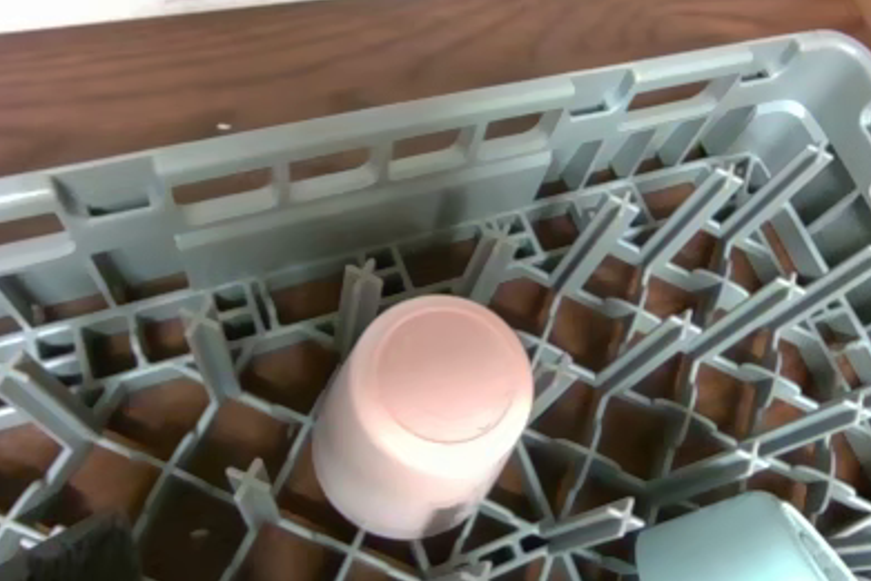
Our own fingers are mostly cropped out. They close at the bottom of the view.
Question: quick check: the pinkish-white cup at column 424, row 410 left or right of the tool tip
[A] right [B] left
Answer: B

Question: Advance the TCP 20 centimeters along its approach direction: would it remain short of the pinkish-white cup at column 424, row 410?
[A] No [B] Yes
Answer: A

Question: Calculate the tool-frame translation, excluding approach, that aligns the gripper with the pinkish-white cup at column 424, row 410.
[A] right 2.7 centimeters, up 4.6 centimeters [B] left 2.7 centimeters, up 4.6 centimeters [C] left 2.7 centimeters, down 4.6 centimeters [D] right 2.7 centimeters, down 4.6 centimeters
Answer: C

